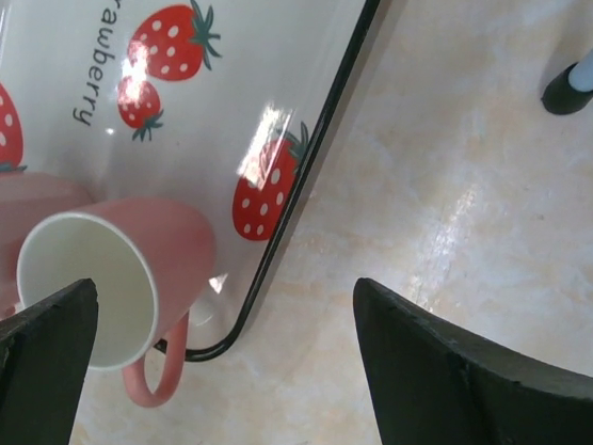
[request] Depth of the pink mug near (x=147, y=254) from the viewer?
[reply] 8.1 inches
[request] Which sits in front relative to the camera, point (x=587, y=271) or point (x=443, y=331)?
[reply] Point (x=443, y=331)
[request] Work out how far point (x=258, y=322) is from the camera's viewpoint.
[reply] 12.4 inches
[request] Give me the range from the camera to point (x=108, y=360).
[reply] 8.7 inches
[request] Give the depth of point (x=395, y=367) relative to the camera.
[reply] 4.6 inches
